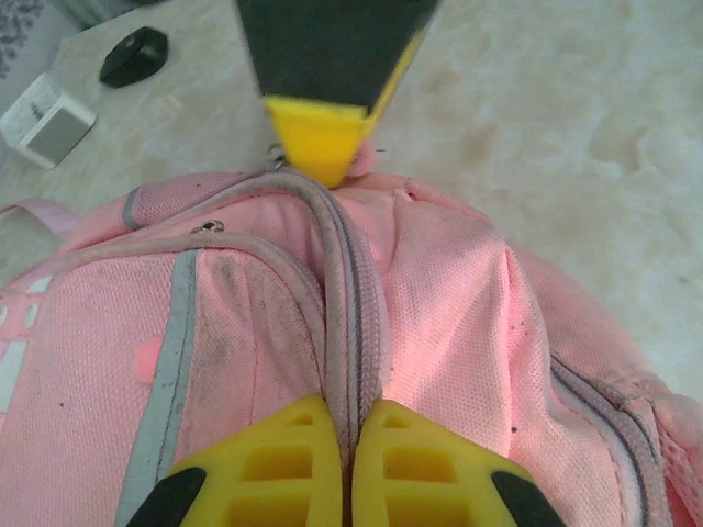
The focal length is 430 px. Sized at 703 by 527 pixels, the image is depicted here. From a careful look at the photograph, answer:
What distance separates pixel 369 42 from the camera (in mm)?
125

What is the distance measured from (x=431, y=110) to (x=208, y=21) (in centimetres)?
32.3

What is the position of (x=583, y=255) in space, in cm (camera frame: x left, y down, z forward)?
(-12.6, -0.6, 22.6)

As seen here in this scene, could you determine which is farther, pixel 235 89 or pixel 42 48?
pixel 42 48

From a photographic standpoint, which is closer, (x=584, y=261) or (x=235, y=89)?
(x=584, y=261)

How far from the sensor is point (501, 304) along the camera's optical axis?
0.375 feet

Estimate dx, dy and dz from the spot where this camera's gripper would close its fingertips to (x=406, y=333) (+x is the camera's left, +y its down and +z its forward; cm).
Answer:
(-1.4, -1.8, 1.0)

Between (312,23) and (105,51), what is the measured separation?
22.01 inches

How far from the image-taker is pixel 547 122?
267 millimetres

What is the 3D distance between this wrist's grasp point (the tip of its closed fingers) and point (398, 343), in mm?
22

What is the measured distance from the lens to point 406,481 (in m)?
0.062

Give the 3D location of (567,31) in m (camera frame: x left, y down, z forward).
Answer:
(-0.151, -0.160, 0.289)

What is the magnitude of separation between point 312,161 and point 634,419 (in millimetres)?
127

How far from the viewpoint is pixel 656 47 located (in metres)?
0.259

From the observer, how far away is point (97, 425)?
12.8 centimetres

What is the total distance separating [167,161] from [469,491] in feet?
1.338

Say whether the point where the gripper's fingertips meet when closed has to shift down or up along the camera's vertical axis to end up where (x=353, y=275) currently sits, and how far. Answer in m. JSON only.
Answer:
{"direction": "up", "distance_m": 0.032}

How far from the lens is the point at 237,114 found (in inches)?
15.35

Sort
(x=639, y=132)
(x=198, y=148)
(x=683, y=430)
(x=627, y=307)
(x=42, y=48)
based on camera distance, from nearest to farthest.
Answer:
1. (x=683, y=430)
2. (x=627, y=307)
3. (x=639, y=132)
4. (x=198, y=148)
5. (x=42, y=48)

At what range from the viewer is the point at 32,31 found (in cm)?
58.8

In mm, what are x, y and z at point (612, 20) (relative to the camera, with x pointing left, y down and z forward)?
(-176, -162, 280)

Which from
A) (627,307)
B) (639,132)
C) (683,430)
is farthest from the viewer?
(639,132)

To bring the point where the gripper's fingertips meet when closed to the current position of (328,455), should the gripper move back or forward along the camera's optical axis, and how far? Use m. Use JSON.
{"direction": "back", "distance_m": 0.025}

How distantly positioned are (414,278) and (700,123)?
22.6 cm

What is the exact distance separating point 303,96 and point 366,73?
20 millimetres

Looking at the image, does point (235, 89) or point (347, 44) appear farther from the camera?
point (235, 89)

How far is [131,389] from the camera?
128 millimetres
